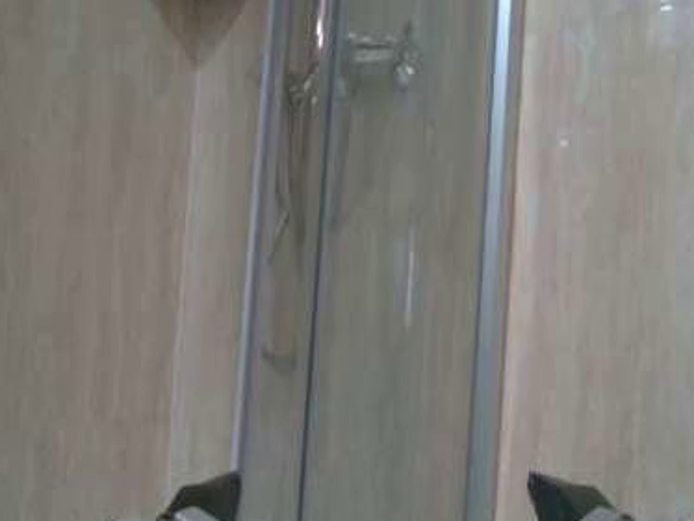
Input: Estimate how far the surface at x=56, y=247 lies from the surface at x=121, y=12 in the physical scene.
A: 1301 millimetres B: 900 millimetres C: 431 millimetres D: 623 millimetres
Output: C
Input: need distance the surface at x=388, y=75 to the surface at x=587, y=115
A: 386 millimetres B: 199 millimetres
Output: A
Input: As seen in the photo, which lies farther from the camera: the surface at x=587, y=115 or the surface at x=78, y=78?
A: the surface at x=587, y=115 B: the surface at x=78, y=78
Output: B
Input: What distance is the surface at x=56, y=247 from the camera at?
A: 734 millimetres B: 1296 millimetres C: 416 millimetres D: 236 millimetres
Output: B
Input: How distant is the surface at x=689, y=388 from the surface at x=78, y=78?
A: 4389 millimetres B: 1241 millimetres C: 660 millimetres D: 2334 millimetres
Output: B
